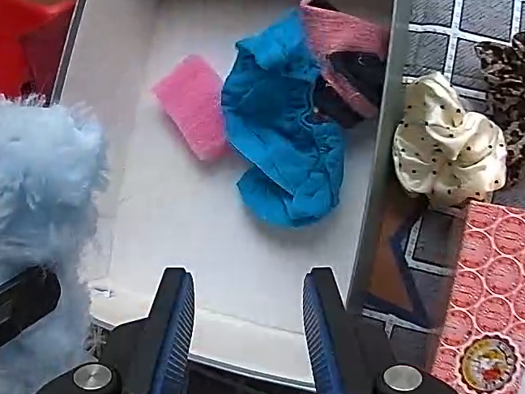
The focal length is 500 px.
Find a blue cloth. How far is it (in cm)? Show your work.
Location: (293, 150)
Endpoints: (262, 31), (304, 225)
Apparent span = sqrt((304 - 262)**2 + (225 - 31)**2) = 198 px
True span ~ 12.0 cm
Distance = focal length * true span / apparent span = 500 * 12.0 / 198 = 30.3 cm
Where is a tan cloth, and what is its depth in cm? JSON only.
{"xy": [446, 153], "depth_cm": 26.1}
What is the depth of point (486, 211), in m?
0.163
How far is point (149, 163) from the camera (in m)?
0.381
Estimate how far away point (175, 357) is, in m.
0.093
